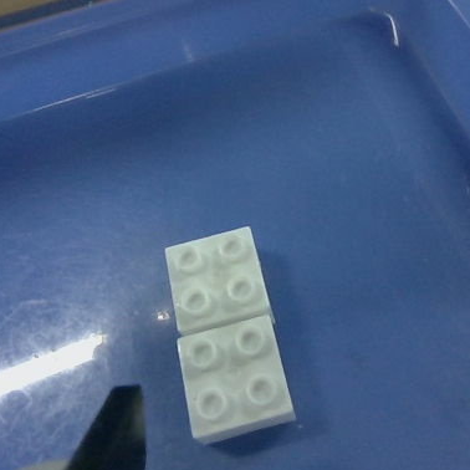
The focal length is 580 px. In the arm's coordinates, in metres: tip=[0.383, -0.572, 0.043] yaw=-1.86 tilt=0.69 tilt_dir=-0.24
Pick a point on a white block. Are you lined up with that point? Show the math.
White block: pixel (230, 363)
Going straight down, the gripper lands at: (316, 426)
Gap right in the image ~ -0.027 m
Gap up in the image ~ 0.016 m
Image right, in the arm's axes = (cos(yaw), sin(yaw)) = (cos(-1.86), sin(-1.86)) = (-0.285, -0.958)
Image up, in the arm's axes = (-sin(yaw), cos(yaw)) = (0.958, -0.285)
Move = gap right * image right + gap up * image up = -0.027 * (-0.285, -0.958) + 0.016 * (0.958, -0.285) = (0.023, 0.021) m
Goal = tip + move = (0.383, -0.572) + (0.023, 0.021) = (0.406, -0.551) m
Distance to move = sqrt(0.023**2 + 0.021**2) = 0.031 m
Lined up (within 0.02 m)? 0.031 >= 0.02, so no
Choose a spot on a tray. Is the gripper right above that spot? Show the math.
Tray: pixel (333, 96)
Going straight down, the gripper lands at: (316, 426)
Gap right in the image ~ 0.017 m
Gap up in the image ~ 0.140 m
Image right, in the arm's axes = (cos(yaw), sin(yaw)) = (cos(-1.86), sin(-1.86)) = (-0.285, -0.958)
Image up, in the arm's axes = (-sin(yaw), cos(yaw)) = (0.958, -0.285)
Move = gap right * image right + gap up * image up = 0.017 * (-0.285, -0.958) + 0.140 * (0.958, -0.285) = (0.129, -0.056) m
Goal = tip + move = (0.383, -0.572) + (0.129, -0.056) = (0.512, -0.628) m
Distance to move = sqrt(0.129**2 + (-0.056)**2) = 0.141 m
Lined up (within 0.02 m)? 0.141 >= 0.02, so no
